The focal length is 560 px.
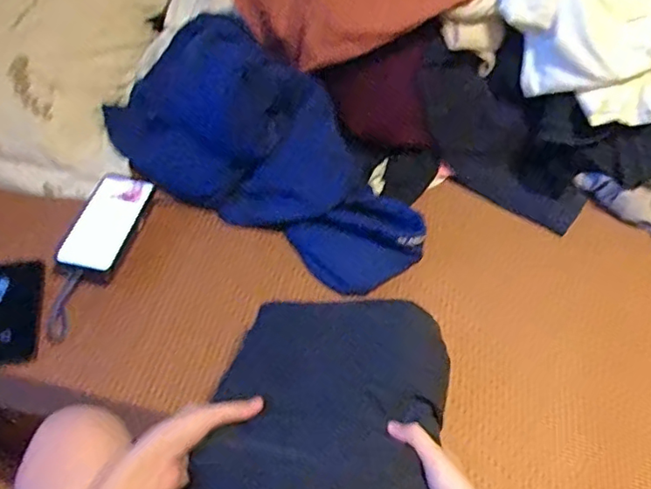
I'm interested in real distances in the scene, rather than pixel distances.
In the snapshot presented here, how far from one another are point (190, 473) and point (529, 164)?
0.662 meters

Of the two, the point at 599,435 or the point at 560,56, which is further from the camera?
the point at 560,56

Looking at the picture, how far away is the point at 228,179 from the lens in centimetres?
84.8

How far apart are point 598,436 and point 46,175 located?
0.859 m

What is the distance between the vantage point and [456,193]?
0.901 meters

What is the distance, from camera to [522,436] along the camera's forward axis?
2.151ft

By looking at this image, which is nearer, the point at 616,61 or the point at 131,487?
the point at 131,487

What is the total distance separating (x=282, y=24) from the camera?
2.761 feet

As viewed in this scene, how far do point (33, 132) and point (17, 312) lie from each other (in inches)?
11.87

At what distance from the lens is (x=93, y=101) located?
983 mm

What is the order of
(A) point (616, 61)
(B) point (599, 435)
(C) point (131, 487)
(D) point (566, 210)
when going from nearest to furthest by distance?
1. (C) point (131, 487)
2. (B) point (599, 435)
3. (A) point (616, 61)
4. (D) point (566, 210)

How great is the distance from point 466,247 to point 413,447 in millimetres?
400

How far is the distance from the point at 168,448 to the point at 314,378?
15.7 cm

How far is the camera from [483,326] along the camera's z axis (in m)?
0.756

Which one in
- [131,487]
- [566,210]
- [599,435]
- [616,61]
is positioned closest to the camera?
[131,487]

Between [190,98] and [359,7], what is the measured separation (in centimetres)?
29.0

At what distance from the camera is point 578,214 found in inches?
34.45

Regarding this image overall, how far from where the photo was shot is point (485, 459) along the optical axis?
0.630m

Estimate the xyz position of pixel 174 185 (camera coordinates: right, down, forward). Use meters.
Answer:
(-0.222, -0.086, 0.853)

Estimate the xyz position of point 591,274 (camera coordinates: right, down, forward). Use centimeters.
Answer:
(40.1, 4.5, 81.3)

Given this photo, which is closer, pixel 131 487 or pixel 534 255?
pixel 131 487

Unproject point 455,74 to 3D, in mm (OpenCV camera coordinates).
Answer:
(202, -260, 857)

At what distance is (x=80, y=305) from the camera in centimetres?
76.6
